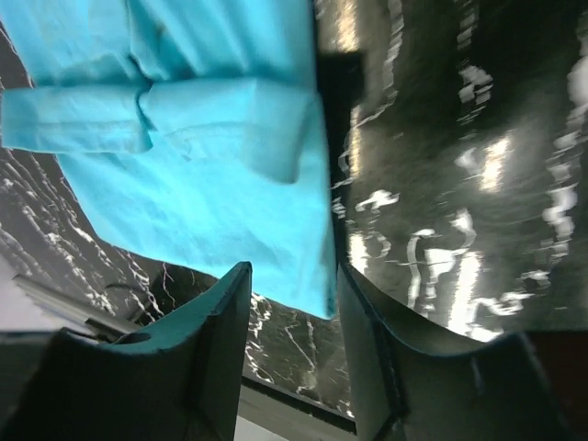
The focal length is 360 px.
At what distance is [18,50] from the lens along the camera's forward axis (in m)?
0.222

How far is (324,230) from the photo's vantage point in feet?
0.634

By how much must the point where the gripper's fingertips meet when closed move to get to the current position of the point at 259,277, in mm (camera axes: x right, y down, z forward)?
(-25, 17, 103)

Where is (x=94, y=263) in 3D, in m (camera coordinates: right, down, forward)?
(-0.246, 0.047, 0.431)

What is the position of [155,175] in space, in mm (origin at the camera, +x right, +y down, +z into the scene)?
(-96, -33, 242)

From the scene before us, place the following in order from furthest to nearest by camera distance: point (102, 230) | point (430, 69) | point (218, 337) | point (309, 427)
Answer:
point (309, 427) > point (102, 230) > point (430, 69) > point (218, 337)

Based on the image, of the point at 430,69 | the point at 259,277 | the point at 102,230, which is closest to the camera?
the point at 430,69

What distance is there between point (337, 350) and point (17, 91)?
0.295m

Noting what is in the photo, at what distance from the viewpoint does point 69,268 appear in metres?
0.486

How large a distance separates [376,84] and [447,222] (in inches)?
3.03

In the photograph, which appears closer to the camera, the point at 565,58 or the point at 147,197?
the point at 565,58

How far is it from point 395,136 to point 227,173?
0.097m

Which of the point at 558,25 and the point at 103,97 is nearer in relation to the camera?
the point at 558,25

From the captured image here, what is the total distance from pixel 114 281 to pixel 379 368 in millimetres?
437

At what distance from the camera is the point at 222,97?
164 mm

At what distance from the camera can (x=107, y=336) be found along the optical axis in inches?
22.91

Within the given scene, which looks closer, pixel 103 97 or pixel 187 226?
pixel 103 97

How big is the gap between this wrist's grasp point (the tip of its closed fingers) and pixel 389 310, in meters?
0.061

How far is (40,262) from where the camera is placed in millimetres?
527

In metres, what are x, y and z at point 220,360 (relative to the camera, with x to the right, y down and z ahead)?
(-0.020, 0.035, 0.093)

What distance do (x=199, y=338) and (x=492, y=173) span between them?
0.138 meters

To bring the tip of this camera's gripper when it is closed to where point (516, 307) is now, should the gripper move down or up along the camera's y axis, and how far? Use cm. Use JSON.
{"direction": "down", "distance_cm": 2.5}

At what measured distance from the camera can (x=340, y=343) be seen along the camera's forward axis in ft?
0.970

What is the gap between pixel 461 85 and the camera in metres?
0.138

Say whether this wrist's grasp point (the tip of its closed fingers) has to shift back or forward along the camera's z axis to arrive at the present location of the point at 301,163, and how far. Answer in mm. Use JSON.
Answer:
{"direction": "forward", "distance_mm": 25}

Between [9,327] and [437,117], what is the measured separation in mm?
859

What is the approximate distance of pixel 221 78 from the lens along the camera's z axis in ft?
0.539
